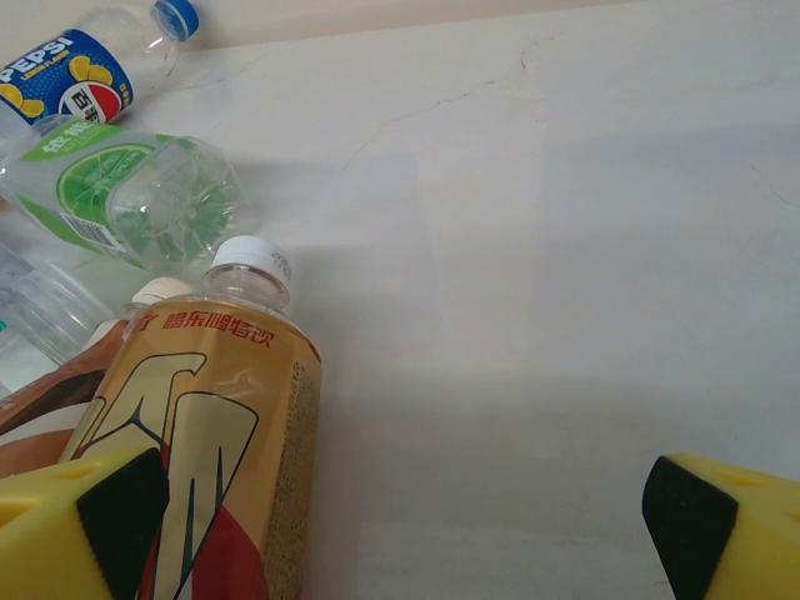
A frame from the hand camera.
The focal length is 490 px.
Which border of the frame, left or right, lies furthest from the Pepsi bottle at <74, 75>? Right.
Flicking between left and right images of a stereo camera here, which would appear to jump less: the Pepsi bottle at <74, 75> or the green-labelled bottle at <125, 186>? The Pepsi bottle.
